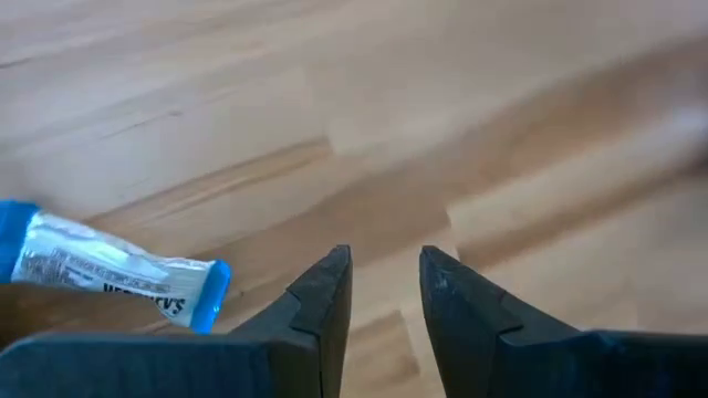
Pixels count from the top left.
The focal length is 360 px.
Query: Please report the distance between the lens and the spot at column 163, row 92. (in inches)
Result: Around 5.9 in.
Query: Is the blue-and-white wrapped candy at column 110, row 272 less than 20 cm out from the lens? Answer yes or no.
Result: Yes.
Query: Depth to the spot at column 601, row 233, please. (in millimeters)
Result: Around 221 mm.
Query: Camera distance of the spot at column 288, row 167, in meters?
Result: Around 0.167 m.
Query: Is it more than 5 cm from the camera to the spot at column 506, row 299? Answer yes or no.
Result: Yes.
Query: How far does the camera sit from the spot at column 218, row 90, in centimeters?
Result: Around 15.4 cm.
